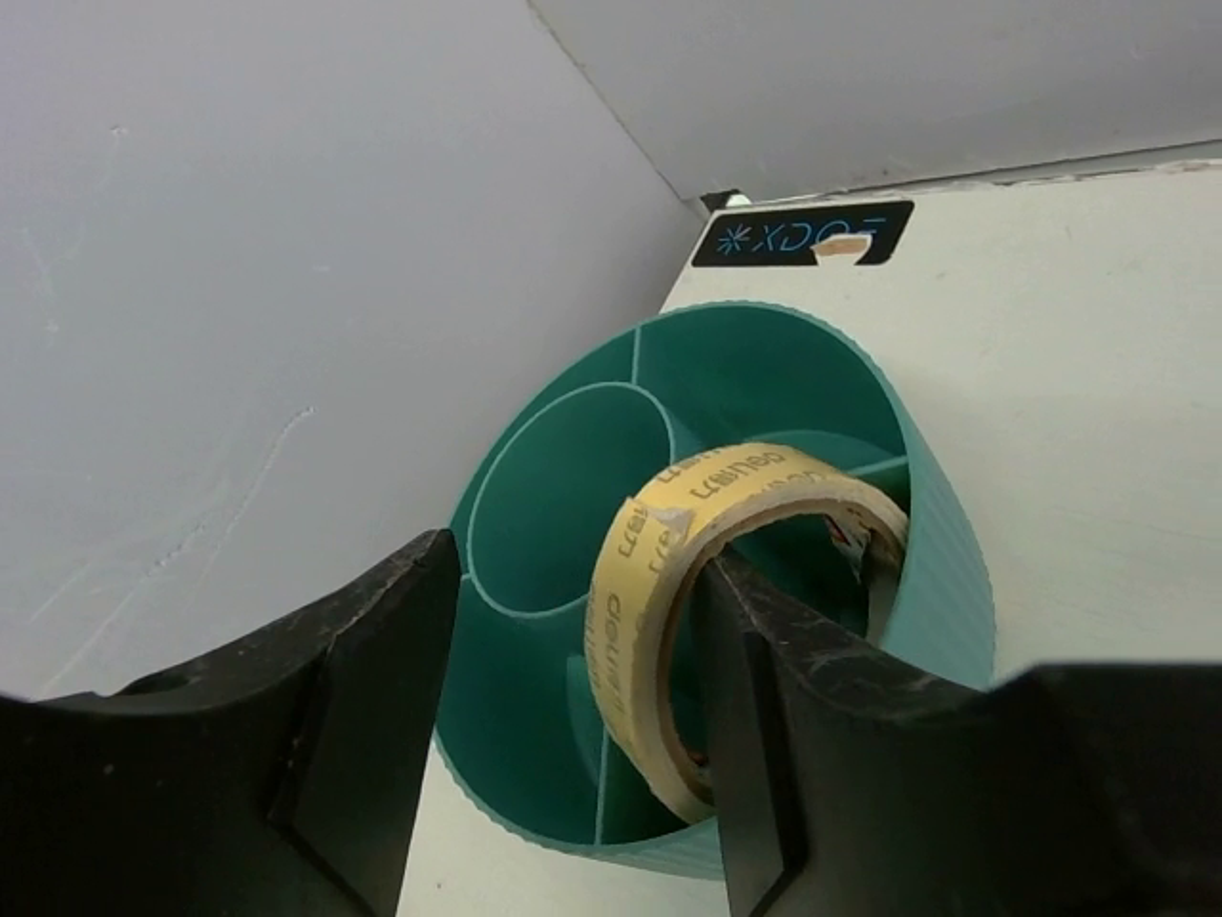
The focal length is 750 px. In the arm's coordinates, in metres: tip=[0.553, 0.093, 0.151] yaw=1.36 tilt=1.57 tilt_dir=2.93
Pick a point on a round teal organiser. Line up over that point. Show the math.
Round teal organiser: pixel (718, 373)
Going straight down, the gripper lands at: (815, 741)
Error right in the picture ≈ 0.012 m, after correcting for the viewing angle (in raw pixels, the point is left of the landing spot)
Error up in the picture ≈ 0.095 m
Picture right, in the arm's axes = (cos(yaw), sin(yaw)) = (cos(1.36), sin(1.36)) = (0.209, 0.978)
Picture up, in the arm's axes = (-sin(yaw), cos(yaw)) = (-0.978, 0.209)
Move = error right · picture right + error up · picture up = 0.012 · (0.209, 0.978) + 0.095 · (-0.978, 0.209) = (-0.090, 0.032) m
New position = tip + move = (0.553, 0.093) + (-0.090, 0.032) = (0.463, 0.125) m
Length of the move = √((-0.090)² + 0.032²) = 0.096 m
Already lined up (within 0.02 m)? 0.096 ≥ 0.02, so no
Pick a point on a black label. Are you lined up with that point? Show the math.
Black label: pixel (850, 230)
Going straight down, the gripper lands at: (815, 741)
Error right in the picture ≈ 0.059 m
Error up in the picture ≈ 0.210 m
Picture right, in the arm's axes = (cos(yaw), sin(yaw)) = (cos(1.36), sin(1.36)) = (0.209, 0.978)
Picture up, in the arm's axes = (-sin(yaw), cos(yaw)) = (-0.978, 0.209)
Move = error right · picture right + error up · picture up = 0.059 · (0.209, 0.978) + 0.210 · (-0.978, 0.209) = (-0.193, 0.102) m
New position = tip + move = (0.553, 0.093) + (-0.193, 0.102) = (0.360, 0.195) m
Length of the move = √((-0.193)² + 0.102²) = 0.218 m
Lined up (within 0.02 m)? 0.218 ≥ 0.02, so no
